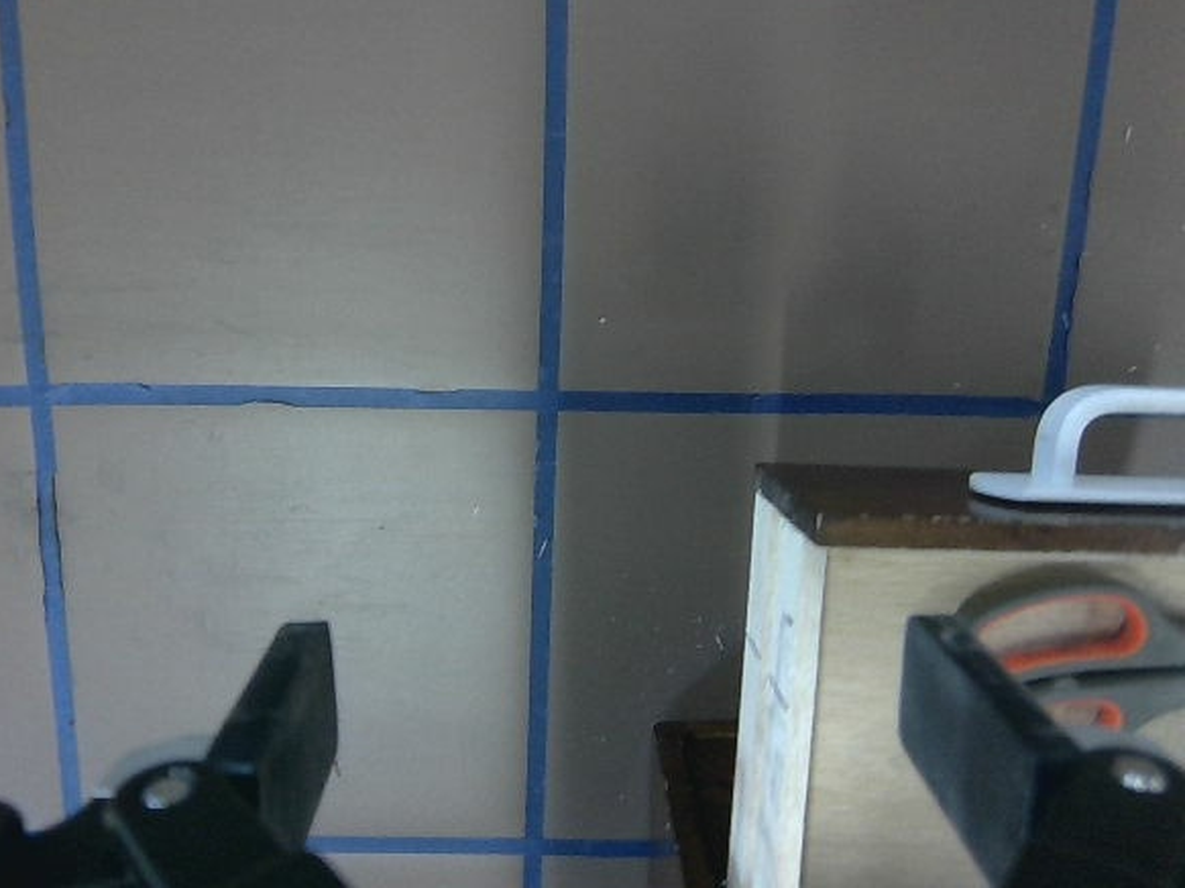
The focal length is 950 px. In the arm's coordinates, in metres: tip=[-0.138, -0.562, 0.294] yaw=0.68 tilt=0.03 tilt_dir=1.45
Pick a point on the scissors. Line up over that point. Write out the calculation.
Scissors: pixel (1096, 652)
Spot straight below the gripper: (574, 367)
Error right in the picture ~ 0.180 m
Error up in the picture ~ -0.086 m
Picture right, in the arm's axes = (cos(yaw), sin(yaw)) = (cos(0.68), sin(0.68)) = (0.778, 0.629)
Picture up, in the arm's axes = (-sin(yaw), cos(yaw)) = (-0.629, 0.778)
Move = error right * picture right + error up * picture up = 0.180 * (0.778, 0.629) + (-0.086) * (-0.629, 0.778) = (0.194, 0.046) m
New position = tip + move = (-0.138, -0.562) + (0.194, 0.046) = (0.056, -0.516) m
Length of the move = sqrt(0.194**2 + 0.046**2) = 0.199 m
Already lined up (within 0.02 m)? 0.199 >= 0.02, so no
